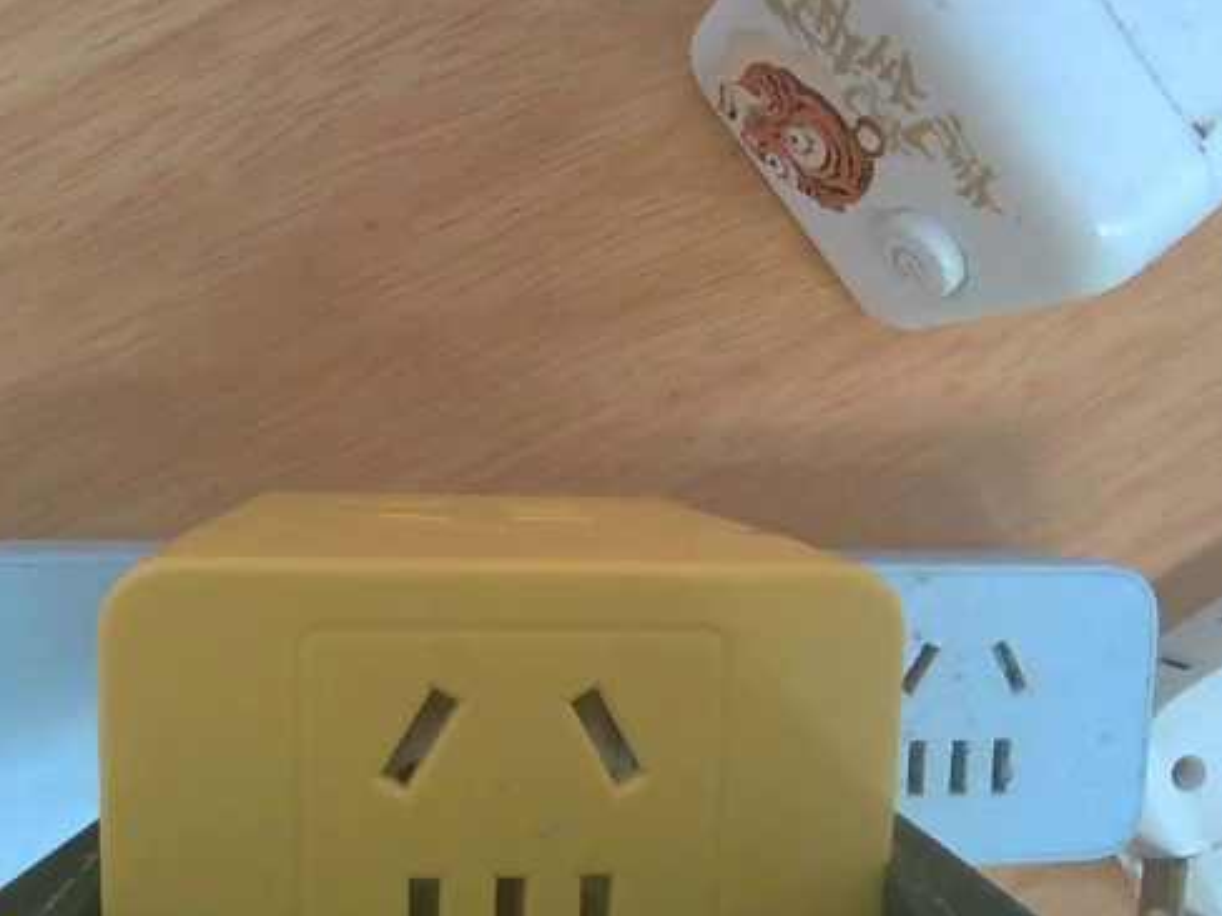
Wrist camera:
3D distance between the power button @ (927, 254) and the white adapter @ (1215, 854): 4.3 inches
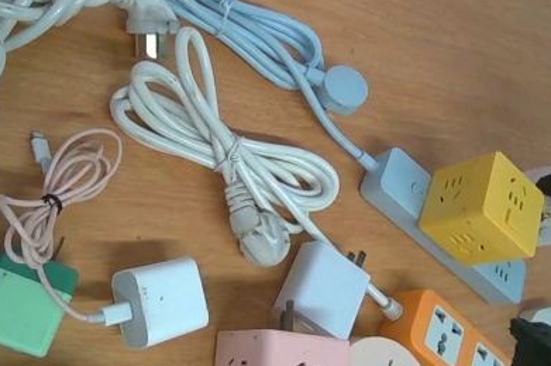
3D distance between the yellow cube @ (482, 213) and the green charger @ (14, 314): 11.8 inches
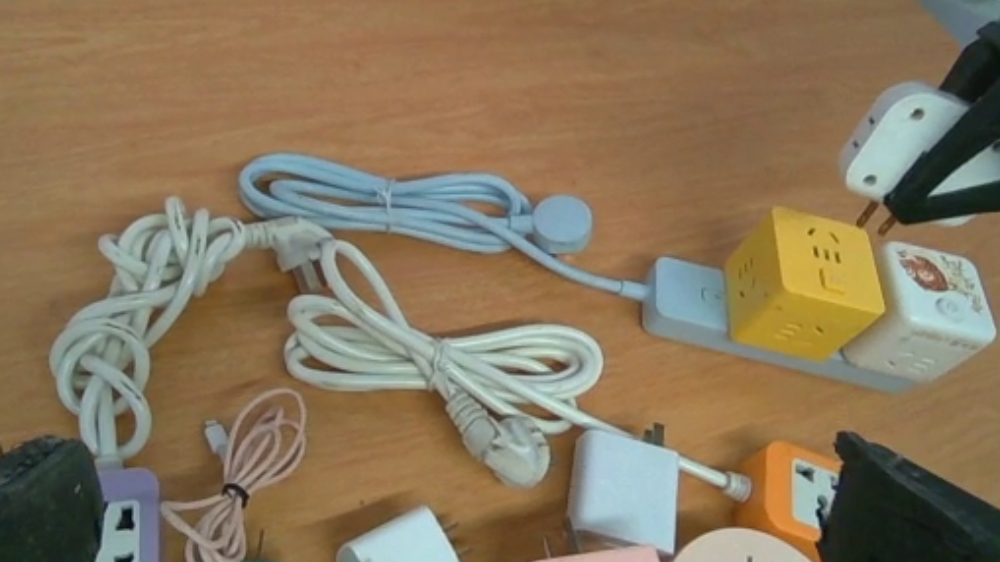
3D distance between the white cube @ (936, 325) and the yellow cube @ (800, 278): 3.0 inches
